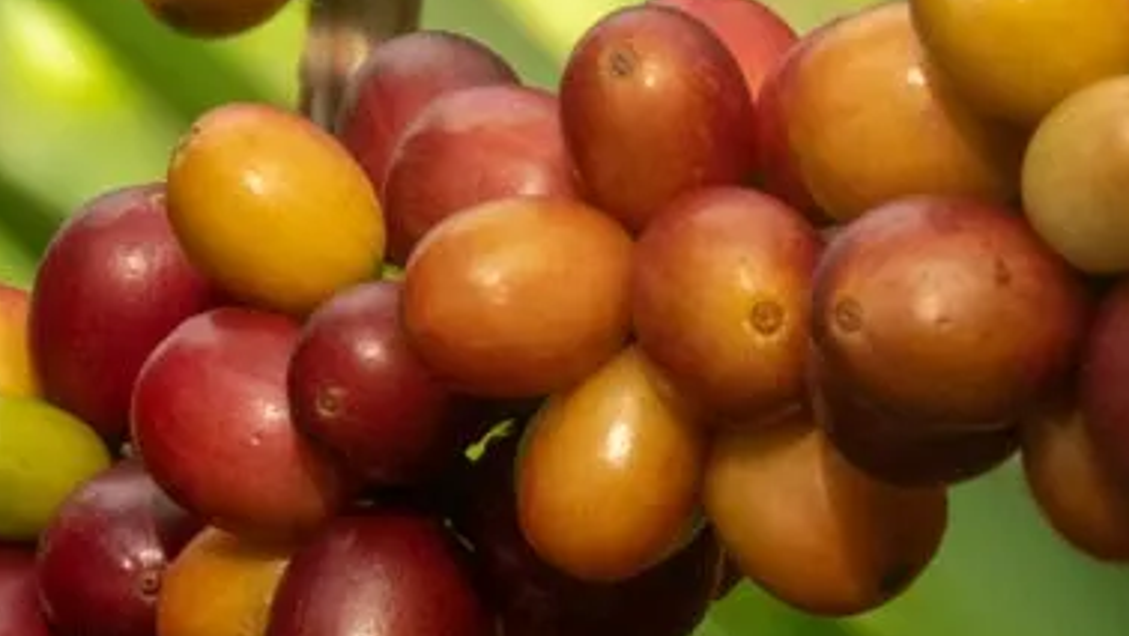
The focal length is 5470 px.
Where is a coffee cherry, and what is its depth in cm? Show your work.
Position in the image: (873, 123)
Opposite edges: (763, 91), (1019, 165)
Size in pixels = √((1019 - 763)² + (165 - 91)²) = 266 px
True size ≈ 1.5 cm
Distance from the camera = focal length · true size / size in pixels = 5470 · 1.5 / 266 = 30.8 cm
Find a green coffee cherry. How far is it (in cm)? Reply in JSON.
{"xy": [1, 464], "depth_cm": 32.0}
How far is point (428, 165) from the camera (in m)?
0.316
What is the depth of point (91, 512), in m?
0.319
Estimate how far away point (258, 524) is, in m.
0.313
